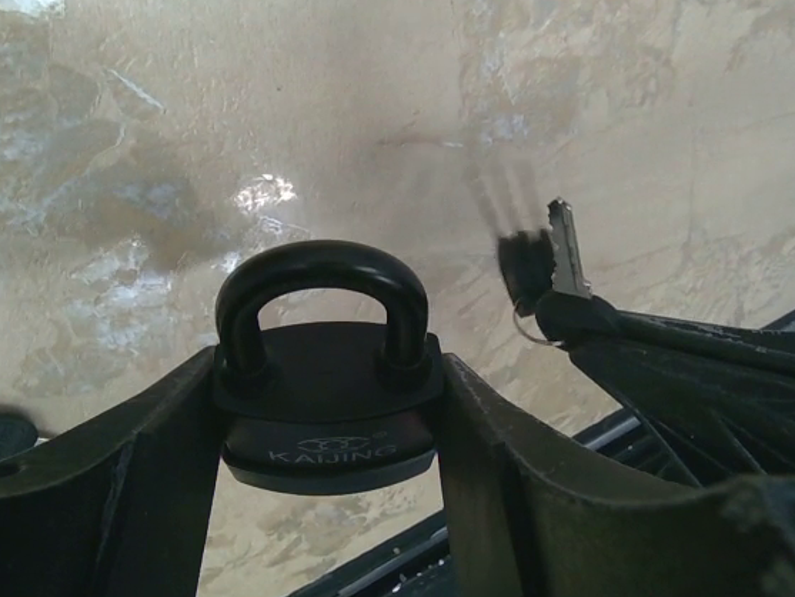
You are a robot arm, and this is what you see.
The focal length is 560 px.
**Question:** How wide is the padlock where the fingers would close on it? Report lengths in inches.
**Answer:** 2.0 inches

